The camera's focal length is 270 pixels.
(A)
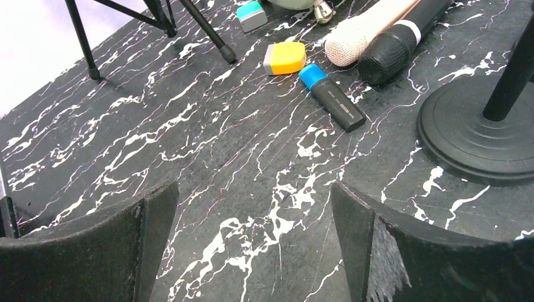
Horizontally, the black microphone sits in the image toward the right.
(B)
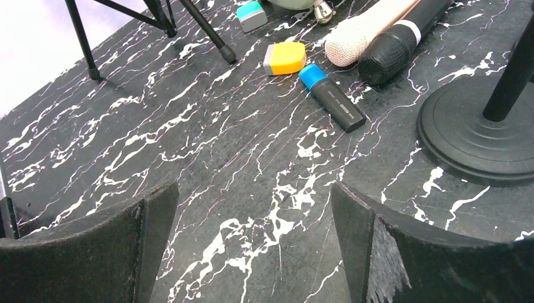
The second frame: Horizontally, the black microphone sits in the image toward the right.
